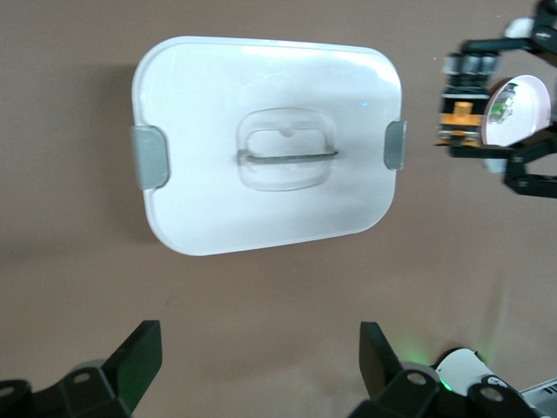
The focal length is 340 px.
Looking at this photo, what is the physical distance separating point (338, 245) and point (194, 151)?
0.371 m

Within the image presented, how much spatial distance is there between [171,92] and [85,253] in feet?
0.969

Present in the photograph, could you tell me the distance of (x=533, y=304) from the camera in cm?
92.7

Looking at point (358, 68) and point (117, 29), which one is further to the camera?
point (117, 29)

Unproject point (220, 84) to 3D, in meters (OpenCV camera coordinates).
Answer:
(-0.064, -0.135, 0.356)

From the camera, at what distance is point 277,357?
66.2 cm

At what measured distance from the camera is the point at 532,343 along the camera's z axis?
3.193 feet

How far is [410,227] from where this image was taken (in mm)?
698

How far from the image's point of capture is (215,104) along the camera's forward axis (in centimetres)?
36.0

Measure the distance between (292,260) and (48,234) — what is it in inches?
15.09

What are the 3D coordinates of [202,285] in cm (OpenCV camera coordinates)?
(-13.3, 12.2, 56.9)

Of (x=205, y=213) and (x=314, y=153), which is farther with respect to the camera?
(x=314, y=153)

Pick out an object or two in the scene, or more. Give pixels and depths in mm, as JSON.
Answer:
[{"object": "held switch", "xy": [460, 114], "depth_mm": 281}, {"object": "box", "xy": [262, 87], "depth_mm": 373}]

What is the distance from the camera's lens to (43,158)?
1.459 feet

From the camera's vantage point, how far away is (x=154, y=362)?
0.475 feet

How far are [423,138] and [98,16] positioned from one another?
0.567 meters

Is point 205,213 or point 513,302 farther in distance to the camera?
point 513,302

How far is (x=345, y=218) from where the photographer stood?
0.454 metres
